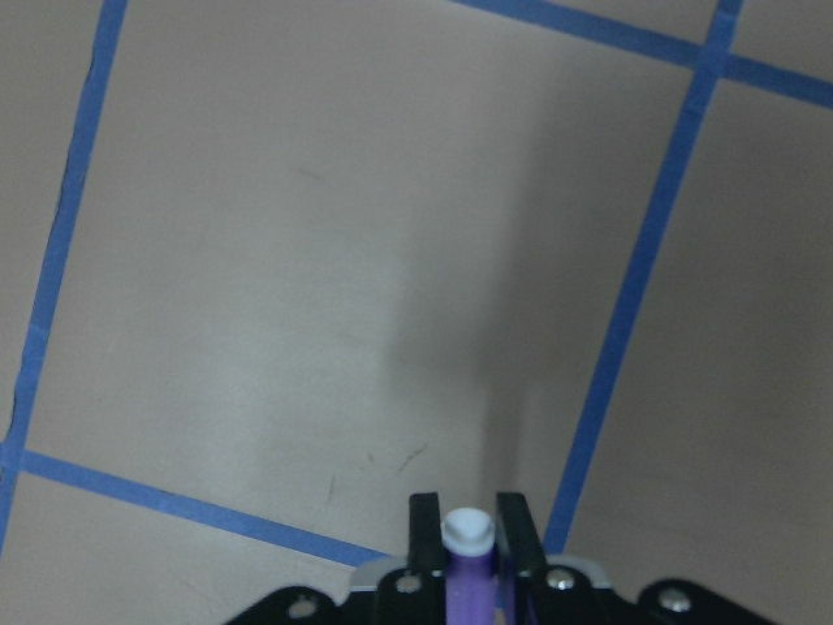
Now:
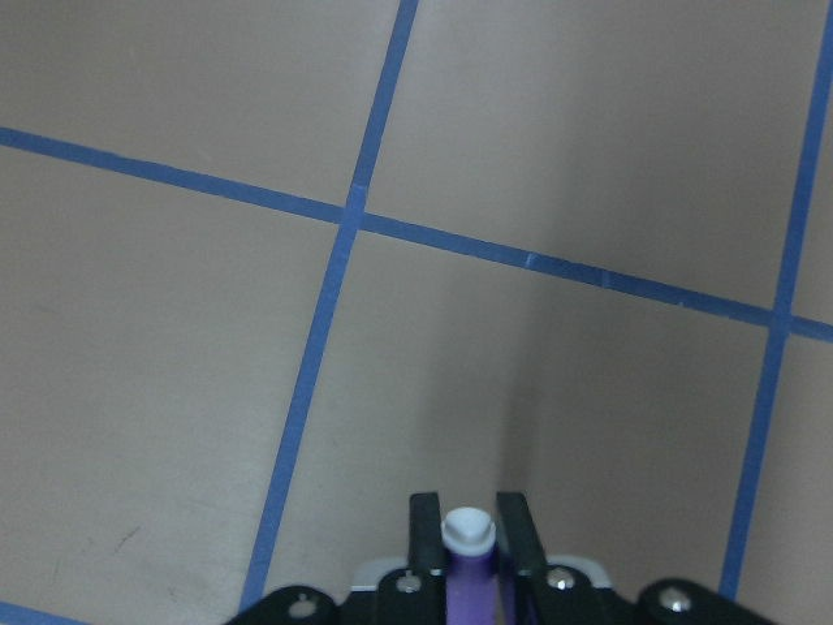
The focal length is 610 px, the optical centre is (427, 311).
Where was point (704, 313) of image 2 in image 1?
out of view
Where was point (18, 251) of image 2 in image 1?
[271, 96]
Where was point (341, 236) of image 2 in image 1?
[701, 83]
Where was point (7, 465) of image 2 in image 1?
[267, 367]
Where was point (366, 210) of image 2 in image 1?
[737, 46]
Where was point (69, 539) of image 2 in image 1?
[344, 455]
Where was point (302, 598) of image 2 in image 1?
on the gripper
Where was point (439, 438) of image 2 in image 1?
[805, 354]
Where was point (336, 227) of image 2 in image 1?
[694, 70]
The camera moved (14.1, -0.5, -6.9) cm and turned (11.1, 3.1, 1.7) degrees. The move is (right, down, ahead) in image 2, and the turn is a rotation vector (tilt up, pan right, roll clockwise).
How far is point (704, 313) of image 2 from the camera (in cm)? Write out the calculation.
Match in image 1: out of view, so can't triangulate
Depth: about 33.3 cm
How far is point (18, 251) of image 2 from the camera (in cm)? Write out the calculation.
Match in image 1: (271, 96)
Lens distortion: small
Without the rotation = (271, 96) rotated by (-11.1, -3.1, -1.7) degrees = (239, 225)
Shift in x = 239 - 18 = 221 px
Pixels from centre = 239 - 427 = -188 px
Depth = (focal length * move right - pixels from centre * move ahead) / shift = (610 * 14.1 - (-188) * (-6.9)) / 221 = (8601 - 1297.2) / 221 = 7303.8 / 221 = 33.0 cm
